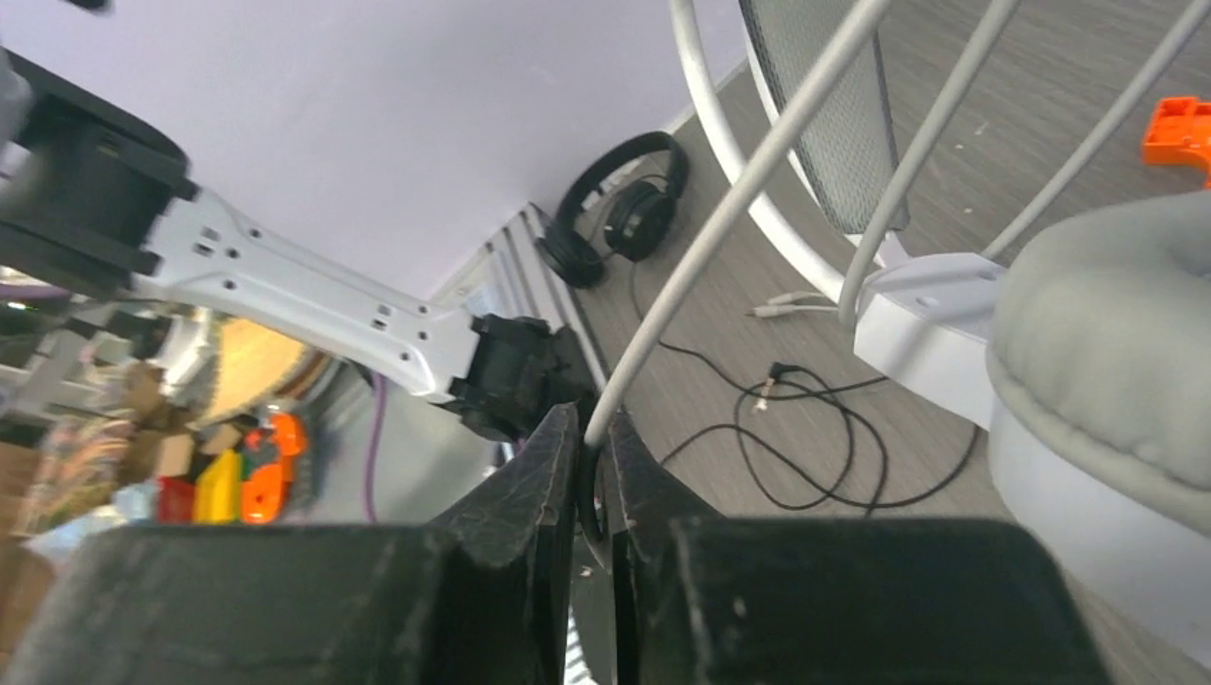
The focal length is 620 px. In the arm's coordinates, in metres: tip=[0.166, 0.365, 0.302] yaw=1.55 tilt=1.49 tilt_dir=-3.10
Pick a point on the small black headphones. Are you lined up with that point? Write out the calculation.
Small black headphones: at (641, 214)
Going straight down, the gripper lands at: (896, 613)
Error right in the image ≈ -0.108 m
Error up in the image ≈ 0.322 m
Image right, in the arm's axes = (cos(yaw), sin(yaw)) = (cos(1.55), sin(1.55)) = (0.021, 1.000)
Image up, in the arm's axes = (-sin(yaw), cos(yaw)) = (-1.000, 0.021)
Move = error right × image right + error up × image up = -0.108 × (0.021, 1.000) + 0.322 × (-1.000, 0.021) = (-0.324, -0.101) m
Goal = tip + move = (0.166, 0.365) + (-0.324, -0.101) = (-0.158, 0.264) m
Distance to move = √((-0.324)² + (-0.101)²) = 0.339 m
Lined up (within 0.02 m)? 0.339 ≥ 0.02, so no
